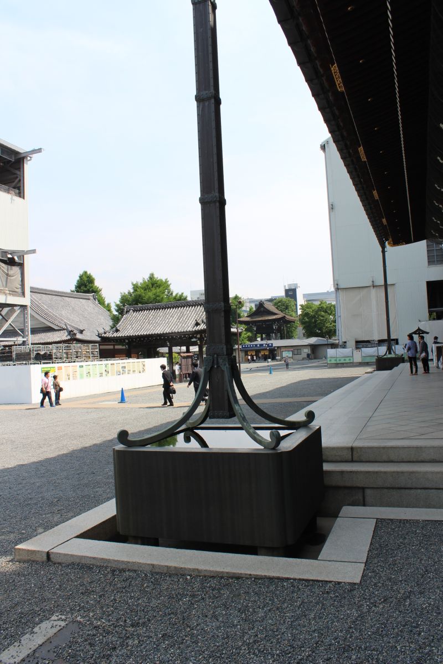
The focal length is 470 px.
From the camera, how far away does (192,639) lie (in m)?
2.38

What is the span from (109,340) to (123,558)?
113ft

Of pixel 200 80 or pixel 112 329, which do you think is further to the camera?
pixel 112 329

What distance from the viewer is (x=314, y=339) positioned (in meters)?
77.9

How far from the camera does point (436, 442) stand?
14.7 feet

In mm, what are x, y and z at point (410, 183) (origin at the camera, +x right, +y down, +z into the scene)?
(4741, -3738, 11867)

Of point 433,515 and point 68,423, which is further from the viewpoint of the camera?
point 68,423

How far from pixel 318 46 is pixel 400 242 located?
16413 millimetres

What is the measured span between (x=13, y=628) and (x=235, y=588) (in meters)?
1.26

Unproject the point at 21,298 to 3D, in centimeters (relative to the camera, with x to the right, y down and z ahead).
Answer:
(-1351, -226, 3186)

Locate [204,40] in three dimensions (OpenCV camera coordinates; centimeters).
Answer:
(-15, -261, 422)

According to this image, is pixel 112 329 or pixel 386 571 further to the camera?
pixel 112 329

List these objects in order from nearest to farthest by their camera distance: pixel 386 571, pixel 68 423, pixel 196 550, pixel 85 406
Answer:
pixel 386 571 < pixel 196 550 < pixel 68 423 < pixel 85 406

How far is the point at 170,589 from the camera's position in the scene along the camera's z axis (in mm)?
2914

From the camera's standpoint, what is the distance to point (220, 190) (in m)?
4.08

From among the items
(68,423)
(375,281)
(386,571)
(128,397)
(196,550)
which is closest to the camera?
(386,571)

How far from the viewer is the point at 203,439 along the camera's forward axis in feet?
14.2

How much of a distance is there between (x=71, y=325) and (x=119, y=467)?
40018 millimetres

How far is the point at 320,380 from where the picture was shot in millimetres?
25219

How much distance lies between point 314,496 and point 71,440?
7.74 meters

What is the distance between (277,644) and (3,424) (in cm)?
1375

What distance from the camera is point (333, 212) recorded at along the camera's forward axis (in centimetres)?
5266

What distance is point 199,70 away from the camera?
4.23 meters
